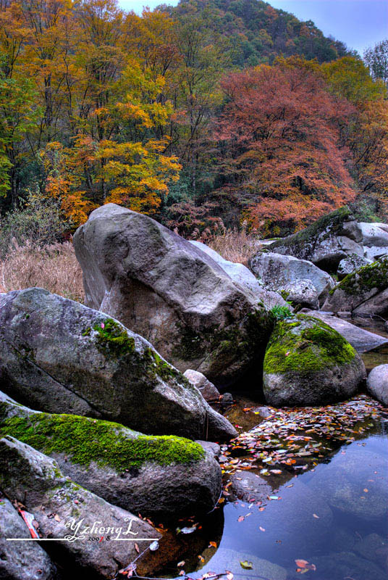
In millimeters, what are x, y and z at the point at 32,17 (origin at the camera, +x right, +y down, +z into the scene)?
(-7401, -12523, 17938)

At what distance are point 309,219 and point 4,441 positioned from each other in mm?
16463

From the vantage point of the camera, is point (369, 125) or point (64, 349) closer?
point (64, 349)

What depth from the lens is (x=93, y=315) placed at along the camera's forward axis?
315 centimetres

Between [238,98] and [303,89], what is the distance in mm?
3085

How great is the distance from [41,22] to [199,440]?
21.5 meters

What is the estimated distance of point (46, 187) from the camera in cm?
1586

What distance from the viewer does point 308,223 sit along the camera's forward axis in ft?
56.3

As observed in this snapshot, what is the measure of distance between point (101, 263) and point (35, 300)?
188 cm

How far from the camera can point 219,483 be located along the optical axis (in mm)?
2768

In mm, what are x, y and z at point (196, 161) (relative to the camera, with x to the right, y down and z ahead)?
(137, -6932, 21062)

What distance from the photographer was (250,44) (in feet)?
103

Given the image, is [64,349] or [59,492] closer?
[59,492]

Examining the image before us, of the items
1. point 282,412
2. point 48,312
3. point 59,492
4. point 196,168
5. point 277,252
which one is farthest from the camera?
point 196,168

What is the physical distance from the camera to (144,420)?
306 cm

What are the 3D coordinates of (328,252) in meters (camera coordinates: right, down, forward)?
(4.06, -1.13, 11.81)

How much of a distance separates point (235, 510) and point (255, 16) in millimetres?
43864

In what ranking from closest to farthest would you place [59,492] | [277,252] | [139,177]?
[59,492] → [277,252] → [139,177]

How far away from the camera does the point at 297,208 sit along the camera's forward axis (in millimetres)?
15898

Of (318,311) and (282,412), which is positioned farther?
(318,311)

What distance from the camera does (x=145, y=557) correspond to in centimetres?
218

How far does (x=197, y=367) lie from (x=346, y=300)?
5175mm

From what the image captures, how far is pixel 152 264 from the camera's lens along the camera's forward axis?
4867 mm
